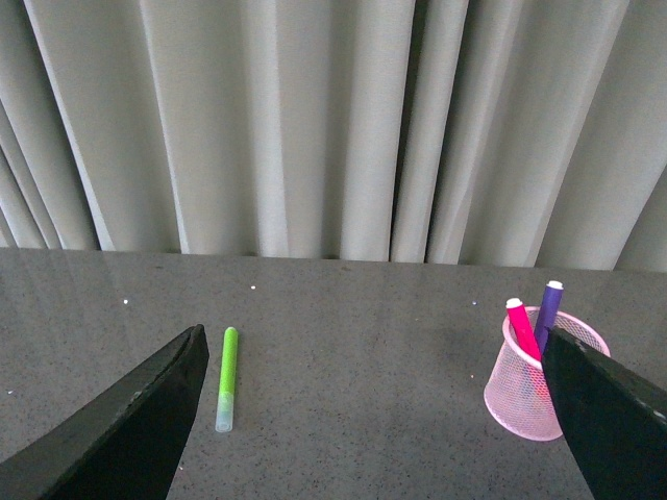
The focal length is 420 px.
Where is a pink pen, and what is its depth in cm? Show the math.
Pixel: (519, 322)
Edges: (511, 299), (532, 356)
Span in the image = √((532 - 511)² + (356 - 299)²) = 61 px
Actual span ≈ 5.3 cm
Distance from the camera = focal length · actual span / span in the image = 420 · 5.3 / 61 = 36.5 cm
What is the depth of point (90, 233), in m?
0.65
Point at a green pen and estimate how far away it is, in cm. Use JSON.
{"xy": [227, 370], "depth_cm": 44.0}
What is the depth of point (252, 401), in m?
0.42
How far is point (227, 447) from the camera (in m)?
0.38
